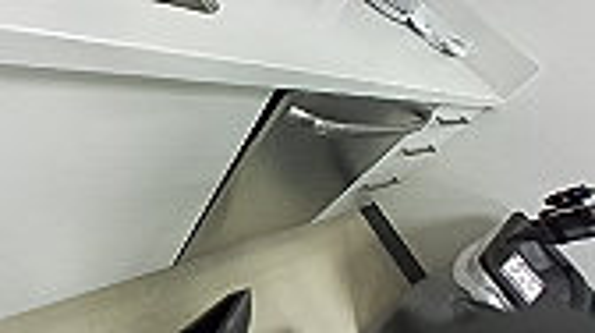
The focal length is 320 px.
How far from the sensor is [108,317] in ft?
3.02

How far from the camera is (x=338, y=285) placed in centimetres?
143.7

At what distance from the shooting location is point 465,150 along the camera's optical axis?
1.40 m

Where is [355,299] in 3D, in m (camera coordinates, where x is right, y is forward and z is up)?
(0.262, 1.435, -0.592)

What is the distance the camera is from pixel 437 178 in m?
1.50

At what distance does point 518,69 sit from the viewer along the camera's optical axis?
4.035 feet

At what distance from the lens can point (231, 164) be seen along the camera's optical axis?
71.4 centimetres

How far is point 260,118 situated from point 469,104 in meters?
0.77

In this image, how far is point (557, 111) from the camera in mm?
1179

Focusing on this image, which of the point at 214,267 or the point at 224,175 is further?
the point at 214,267

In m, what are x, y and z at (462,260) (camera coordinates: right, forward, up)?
(0.542, 1.055, -0.308)

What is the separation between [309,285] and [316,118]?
953 millimetres

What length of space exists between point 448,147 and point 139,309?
1351mm

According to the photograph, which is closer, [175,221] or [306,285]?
[175,221]

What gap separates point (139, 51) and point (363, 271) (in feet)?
4.82

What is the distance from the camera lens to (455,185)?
1451 mm

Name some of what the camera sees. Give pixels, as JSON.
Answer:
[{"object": "dishwasher", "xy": [292, 178]}, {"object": "bar handle", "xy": [355, 125]}, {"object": "white counter", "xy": [263, 44]}]

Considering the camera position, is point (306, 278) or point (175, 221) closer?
point (175, 221)
